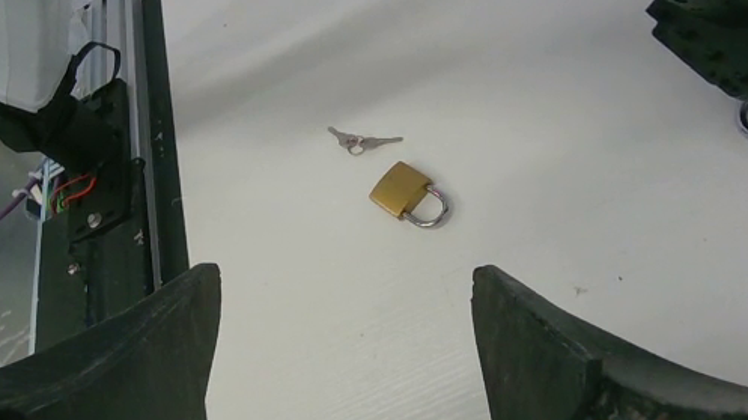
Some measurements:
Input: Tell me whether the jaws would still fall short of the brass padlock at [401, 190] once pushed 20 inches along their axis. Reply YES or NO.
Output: NO
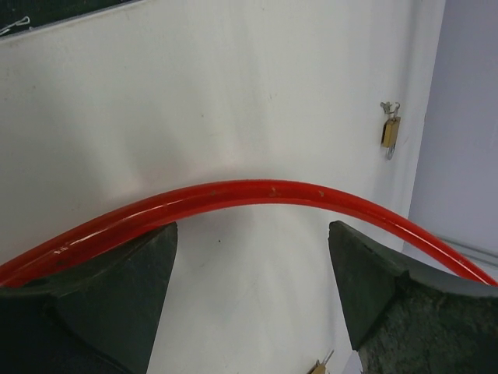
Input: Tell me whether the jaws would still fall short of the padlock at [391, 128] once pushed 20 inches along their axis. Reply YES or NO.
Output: NO
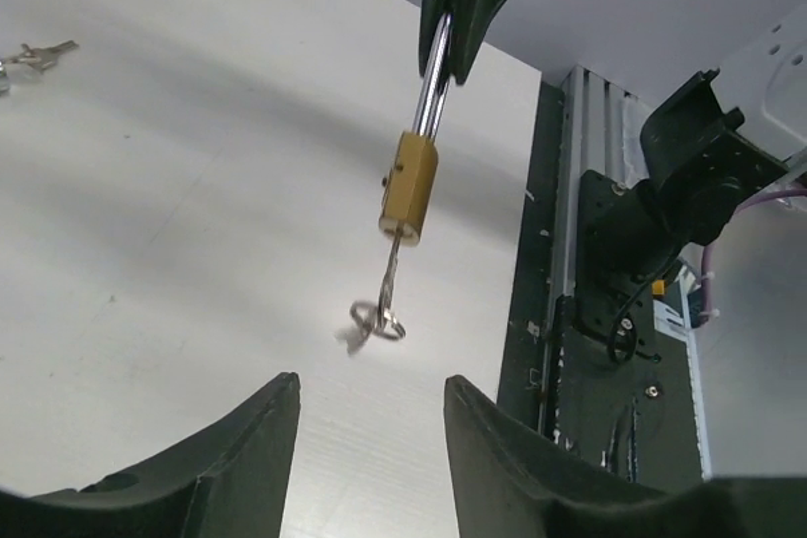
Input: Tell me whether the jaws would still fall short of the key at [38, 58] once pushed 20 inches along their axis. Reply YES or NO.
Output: NO
